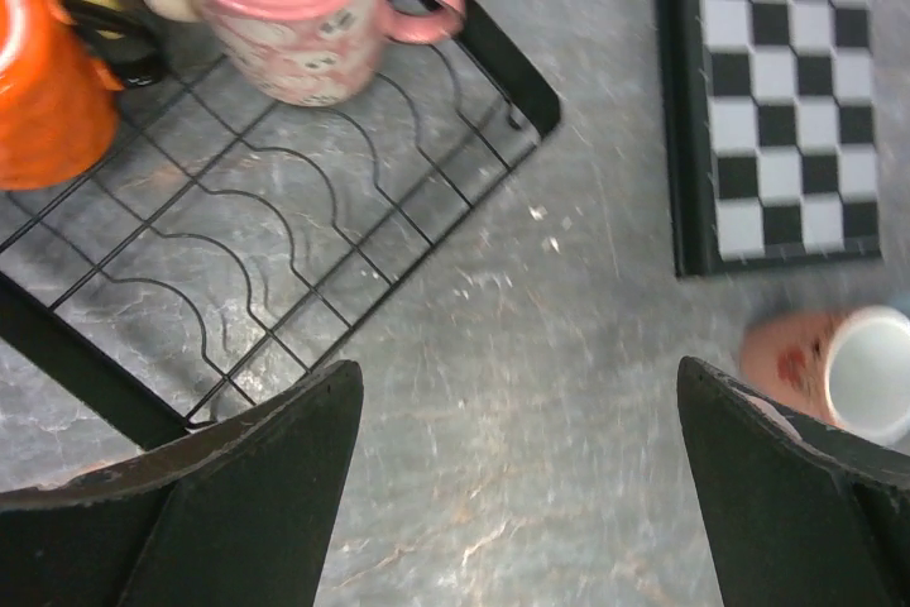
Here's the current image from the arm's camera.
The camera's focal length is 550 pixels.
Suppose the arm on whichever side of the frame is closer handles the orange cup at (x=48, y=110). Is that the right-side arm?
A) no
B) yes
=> A)
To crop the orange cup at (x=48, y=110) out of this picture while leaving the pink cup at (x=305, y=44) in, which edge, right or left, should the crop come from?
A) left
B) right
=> A)
